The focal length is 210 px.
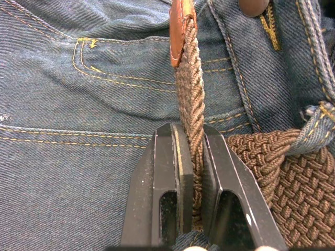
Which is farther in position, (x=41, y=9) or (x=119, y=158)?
(x=41, y=9)

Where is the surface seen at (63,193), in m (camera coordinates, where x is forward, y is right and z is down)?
(0.093, -0.047, 0.031)

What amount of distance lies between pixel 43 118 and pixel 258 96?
0.110 m

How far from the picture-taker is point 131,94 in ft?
0.367

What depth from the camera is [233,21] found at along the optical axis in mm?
102

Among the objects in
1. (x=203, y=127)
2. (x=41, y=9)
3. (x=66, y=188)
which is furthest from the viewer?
(x=41, y=9)

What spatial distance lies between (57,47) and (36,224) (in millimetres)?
104

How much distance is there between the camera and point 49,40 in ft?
0.441

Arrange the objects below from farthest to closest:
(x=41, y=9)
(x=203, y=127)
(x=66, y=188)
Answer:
(x=41, y=9), (x=66, y=188), (x=203, y=127)

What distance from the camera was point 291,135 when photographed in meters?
0.075

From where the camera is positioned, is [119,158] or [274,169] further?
[119,158]

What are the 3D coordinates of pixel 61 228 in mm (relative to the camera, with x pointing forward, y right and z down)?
(86, -44, 44)

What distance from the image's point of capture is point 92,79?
0.116 metres

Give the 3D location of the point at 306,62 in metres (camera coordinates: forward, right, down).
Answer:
(0.080, 0.055, -0.024)

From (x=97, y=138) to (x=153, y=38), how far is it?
0.070 m

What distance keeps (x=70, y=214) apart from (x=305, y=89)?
11.2 cm

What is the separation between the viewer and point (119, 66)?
12.0cm

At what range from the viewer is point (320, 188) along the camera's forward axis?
0.074m

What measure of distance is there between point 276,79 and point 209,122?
0.037 metres

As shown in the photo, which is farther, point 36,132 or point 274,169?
point 36,132

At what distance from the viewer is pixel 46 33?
0.444 feet

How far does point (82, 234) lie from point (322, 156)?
0.102m

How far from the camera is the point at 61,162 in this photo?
0.325ft
